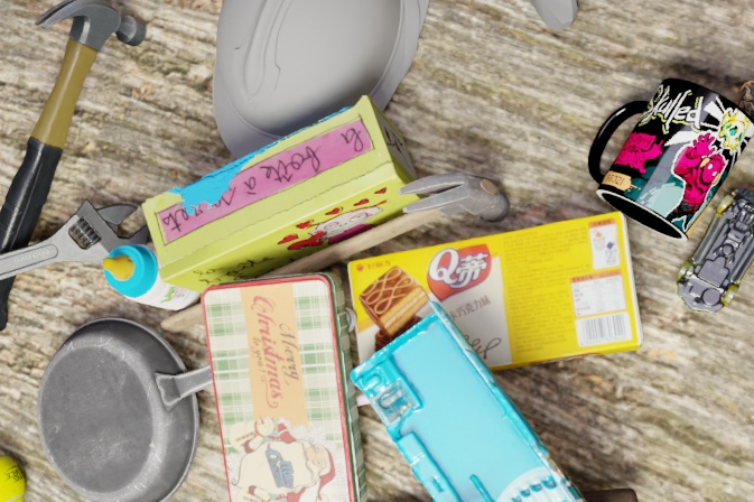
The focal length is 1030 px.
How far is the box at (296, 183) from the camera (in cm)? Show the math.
Edges: (156, 262), (405, 144)
Real size ≈ 23.7 cm
Apparent size = √((405 − 156)² + (262 − 144)²) = 276 px
Depth = focal length × real size / apparent size = 1030 × 23.7 / 276 = 88.4 cm
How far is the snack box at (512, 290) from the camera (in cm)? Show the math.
Edges: (354, 320), (635, 279)
Real size ≈ 23.8 cm
Apparent size = √((635 − 354)² + (320 − 279)²) = 284 px
Depth = focal length × real size / apparent size = 1030 × 23.8 / 284 = 86.3 cm
